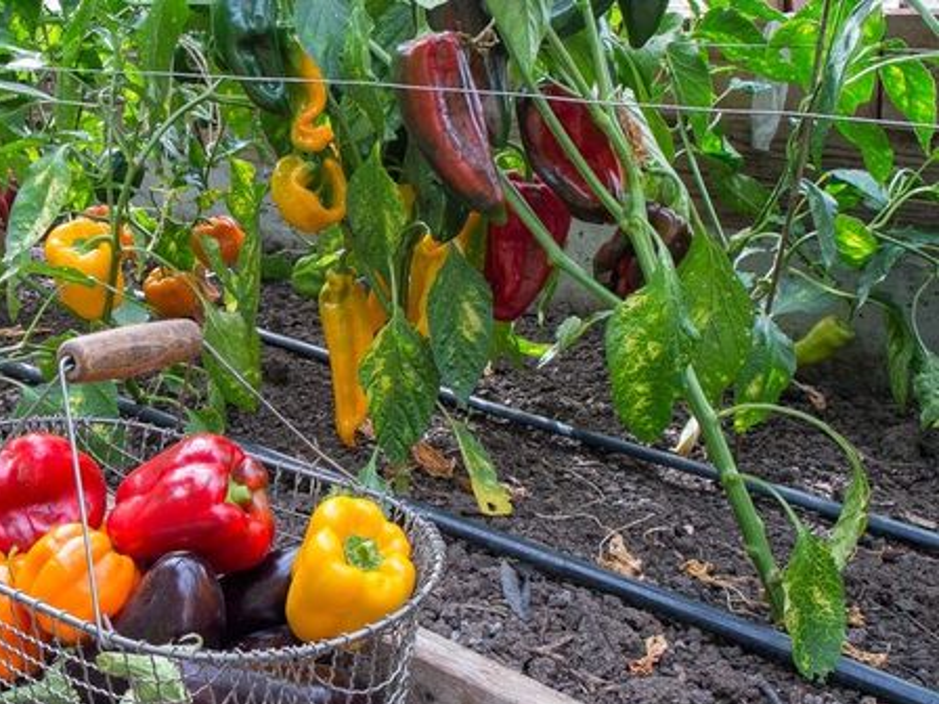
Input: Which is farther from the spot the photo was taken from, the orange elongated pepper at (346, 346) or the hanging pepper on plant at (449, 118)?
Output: The orange elongated pepper, I'd say.
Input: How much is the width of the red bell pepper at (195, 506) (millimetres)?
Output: Looks like 97 millimetres.
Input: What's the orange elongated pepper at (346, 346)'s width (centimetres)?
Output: About 3.8 centimetres across.
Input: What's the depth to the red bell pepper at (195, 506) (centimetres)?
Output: I'd say 144.2 centimetres.
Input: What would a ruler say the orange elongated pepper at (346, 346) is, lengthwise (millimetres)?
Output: I'd put the orange elongated pepper at (346, 346) at 149 millimetres.
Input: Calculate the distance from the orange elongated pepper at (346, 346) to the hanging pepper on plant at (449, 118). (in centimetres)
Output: Looks like 39.8 centimetres.
